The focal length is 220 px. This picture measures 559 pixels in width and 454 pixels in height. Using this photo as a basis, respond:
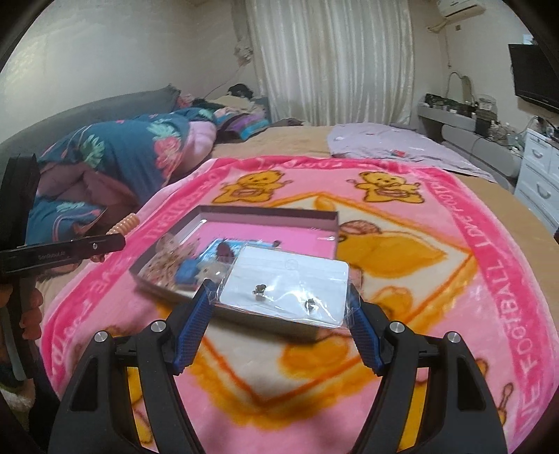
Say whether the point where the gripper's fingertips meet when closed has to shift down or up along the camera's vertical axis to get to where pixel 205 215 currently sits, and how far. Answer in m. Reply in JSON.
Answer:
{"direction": "up", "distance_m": 0.067}

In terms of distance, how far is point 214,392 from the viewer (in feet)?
0.536

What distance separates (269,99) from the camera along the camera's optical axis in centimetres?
236.6

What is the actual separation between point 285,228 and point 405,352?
1.149ft

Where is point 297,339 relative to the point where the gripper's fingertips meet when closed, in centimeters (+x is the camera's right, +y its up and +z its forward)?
(2.1, -8.7, 8.9)

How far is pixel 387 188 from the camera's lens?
51.0 centimetres

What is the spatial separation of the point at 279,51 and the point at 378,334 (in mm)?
2928

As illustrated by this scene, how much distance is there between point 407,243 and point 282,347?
270 millimetres

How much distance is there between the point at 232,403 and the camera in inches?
6.02

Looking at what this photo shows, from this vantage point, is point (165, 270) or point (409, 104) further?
point (409, 104)

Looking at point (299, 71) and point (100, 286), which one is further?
point (299, 71)

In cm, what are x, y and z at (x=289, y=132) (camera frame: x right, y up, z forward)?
(8.2, 65.6, 134.1)

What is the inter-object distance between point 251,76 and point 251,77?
1.4 centimetres

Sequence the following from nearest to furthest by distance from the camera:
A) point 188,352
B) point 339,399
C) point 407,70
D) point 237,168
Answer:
point 188,352 → point 339,399 → point 237,168 → point 407,70

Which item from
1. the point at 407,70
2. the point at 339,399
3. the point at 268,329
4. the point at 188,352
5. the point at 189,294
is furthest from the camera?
the point at 407,70

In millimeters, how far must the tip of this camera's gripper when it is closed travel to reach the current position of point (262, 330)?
130

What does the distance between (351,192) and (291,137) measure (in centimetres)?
84.6

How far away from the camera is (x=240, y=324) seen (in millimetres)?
235

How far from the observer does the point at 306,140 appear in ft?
3.575

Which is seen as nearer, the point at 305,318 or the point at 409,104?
the point at 305,318

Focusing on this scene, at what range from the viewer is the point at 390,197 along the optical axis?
468mm

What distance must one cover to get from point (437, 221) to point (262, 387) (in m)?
0.438

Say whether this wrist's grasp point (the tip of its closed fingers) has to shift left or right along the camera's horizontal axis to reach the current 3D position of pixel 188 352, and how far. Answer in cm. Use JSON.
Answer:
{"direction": "left", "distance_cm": 3.7}

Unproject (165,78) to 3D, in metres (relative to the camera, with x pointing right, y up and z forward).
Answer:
(-1.202, 1.623, 1.639)

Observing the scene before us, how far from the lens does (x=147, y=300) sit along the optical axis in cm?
27.7

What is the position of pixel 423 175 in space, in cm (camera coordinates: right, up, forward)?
(47.7, 17.6, 56.5)

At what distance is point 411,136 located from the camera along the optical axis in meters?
1.135
